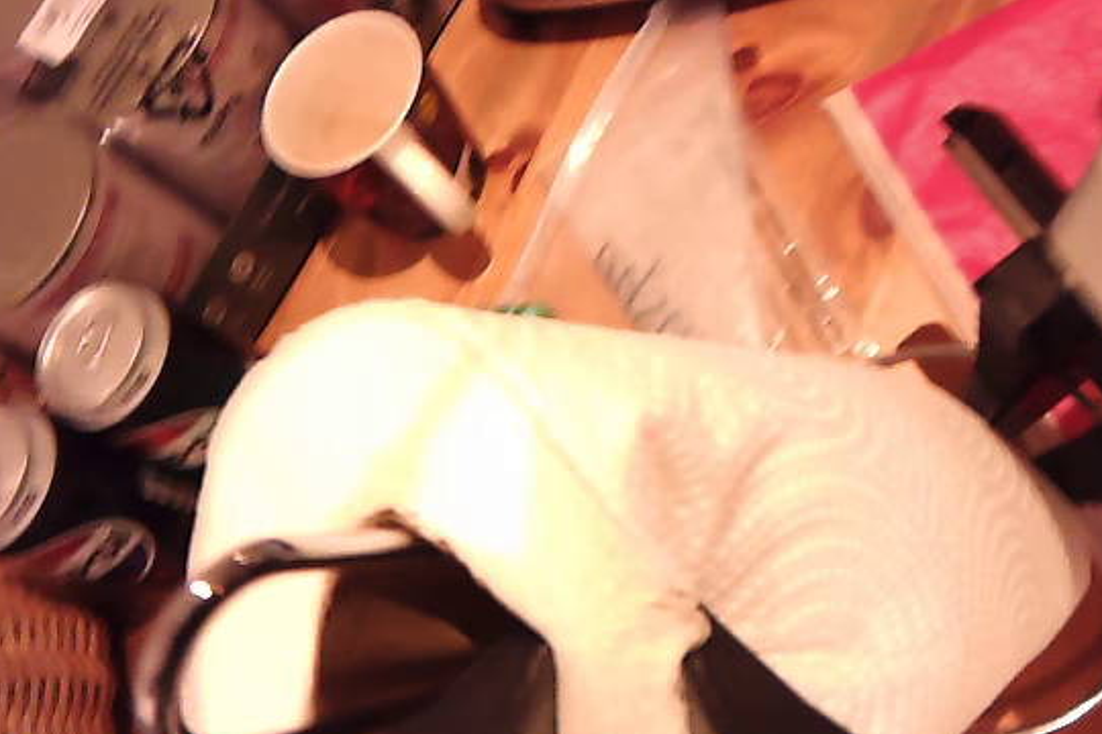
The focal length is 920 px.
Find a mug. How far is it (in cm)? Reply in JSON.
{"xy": [358, 119], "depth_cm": 41.3}
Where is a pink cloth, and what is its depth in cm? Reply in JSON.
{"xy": [1039, 60], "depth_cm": 38.6}
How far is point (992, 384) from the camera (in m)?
0.26
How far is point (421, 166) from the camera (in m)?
0.40
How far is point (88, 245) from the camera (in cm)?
39.9
